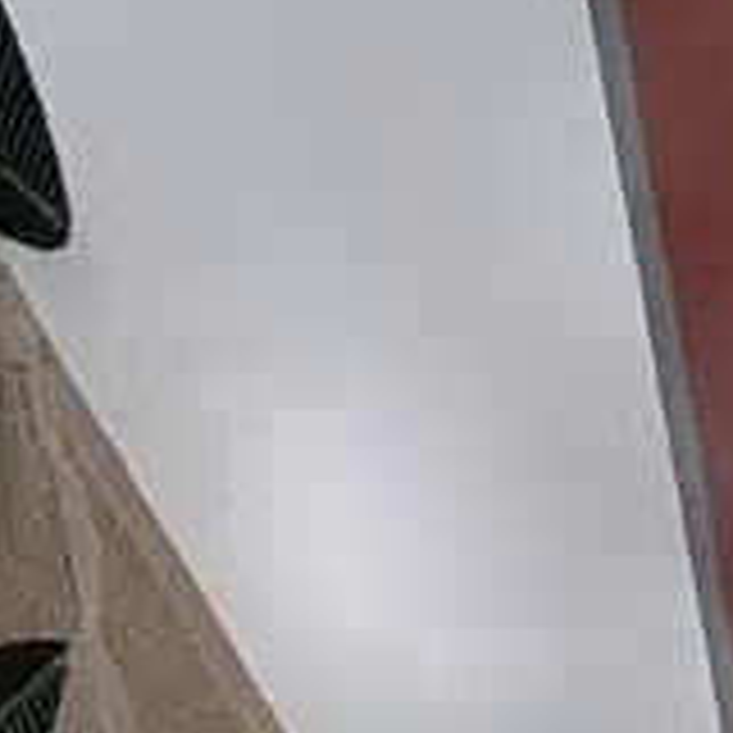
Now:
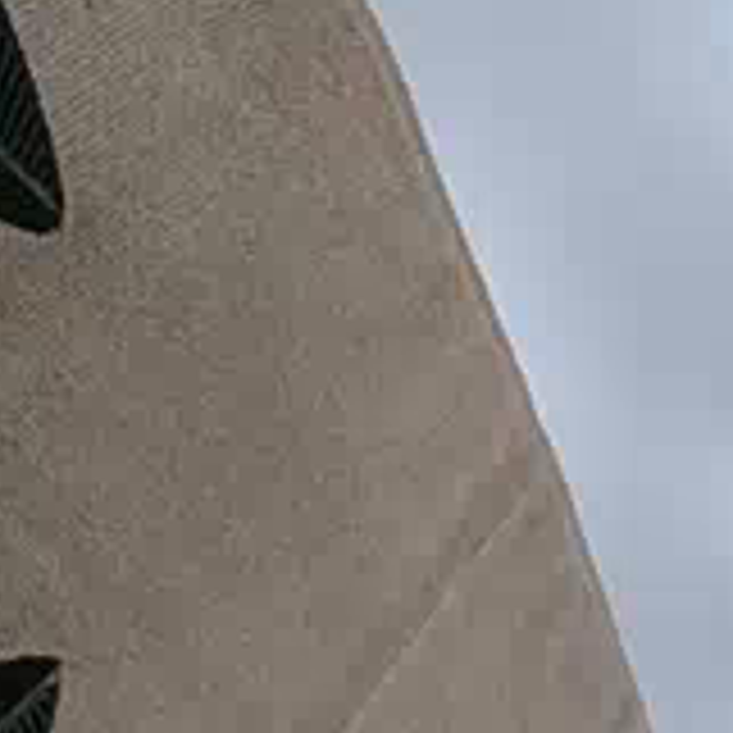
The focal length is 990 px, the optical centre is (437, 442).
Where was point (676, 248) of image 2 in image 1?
out of view
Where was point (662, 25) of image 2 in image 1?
[564, 630]
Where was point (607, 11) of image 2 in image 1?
[505, 656]
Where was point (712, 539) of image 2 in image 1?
out of view
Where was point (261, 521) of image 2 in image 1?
out of view
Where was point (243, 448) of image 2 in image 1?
out of view
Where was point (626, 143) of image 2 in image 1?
out of view
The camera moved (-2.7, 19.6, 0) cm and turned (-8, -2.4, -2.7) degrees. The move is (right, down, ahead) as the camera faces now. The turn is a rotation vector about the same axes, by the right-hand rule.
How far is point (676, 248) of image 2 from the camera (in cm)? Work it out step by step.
Match in image 1: out of view, so can't triangulate
Estimated depth ≈ 45.5 cm
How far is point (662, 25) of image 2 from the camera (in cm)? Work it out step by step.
Match in image 1: (564, 630)
Lens distortion: small
Without the rotation = (564, 630) rotated by (8, 2.4, 2.7) degrees = (598, 497)
Disparity in y = 497 - 25 = 472 px
Pixels from centre = 497 - 442 = 55 px
Depth = (focal length * move down - pixels from centre * move ahead) / disparity = (990 * 19.6 - 55 * 0) / 472 = (19404 - 0) / 472 = 19404 / 472 = 41.1 cm
